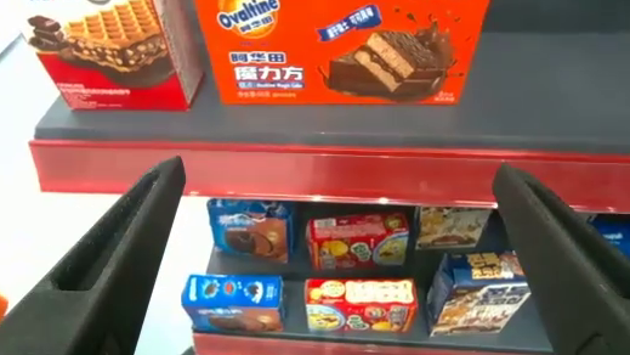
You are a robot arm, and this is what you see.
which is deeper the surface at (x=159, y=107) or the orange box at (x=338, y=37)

the surface at (x=159, y=107)

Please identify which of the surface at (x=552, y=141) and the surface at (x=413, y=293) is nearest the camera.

the surface at (x=552, y=141)

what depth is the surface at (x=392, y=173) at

about 10.7 inches

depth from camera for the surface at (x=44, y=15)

about 9.7 inches

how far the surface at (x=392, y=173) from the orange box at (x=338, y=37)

about 3.7 inches

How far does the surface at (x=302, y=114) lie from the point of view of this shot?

about 11.1 inches

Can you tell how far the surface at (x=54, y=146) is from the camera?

about 11.1 inches

